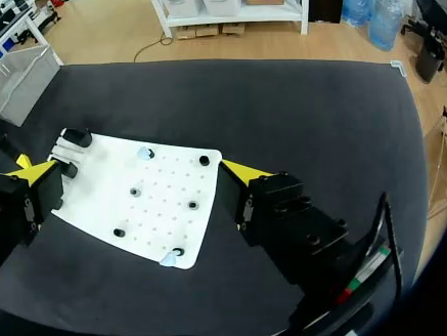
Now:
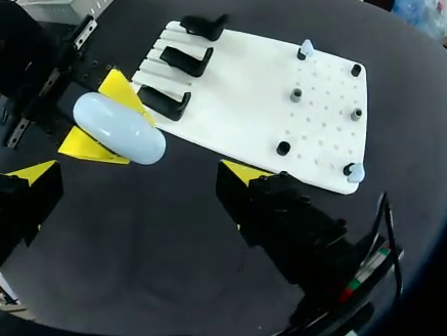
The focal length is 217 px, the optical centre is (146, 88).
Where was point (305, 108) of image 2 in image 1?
[144, 201]
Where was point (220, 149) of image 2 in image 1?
[81, 227]
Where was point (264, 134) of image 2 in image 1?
[108, 221]
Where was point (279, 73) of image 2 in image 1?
[128, 172]
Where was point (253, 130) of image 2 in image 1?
[103, 218]
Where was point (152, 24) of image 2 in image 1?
[56, 128]
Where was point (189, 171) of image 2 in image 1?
[68, 242]
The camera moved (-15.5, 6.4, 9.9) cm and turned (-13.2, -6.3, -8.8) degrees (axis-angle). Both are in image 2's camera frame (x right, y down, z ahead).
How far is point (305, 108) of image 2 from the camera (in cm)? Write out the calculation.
Match in image 1: (144, 201)
Lens distortion: too large to triangulate
Depth by eye: about 17.9 cm
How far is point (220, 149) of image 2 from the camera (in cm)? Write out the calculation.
Match in image 1: (81, 227)
Lens distortion: too large to triangulate
Depth by eye: about 19.7 cm
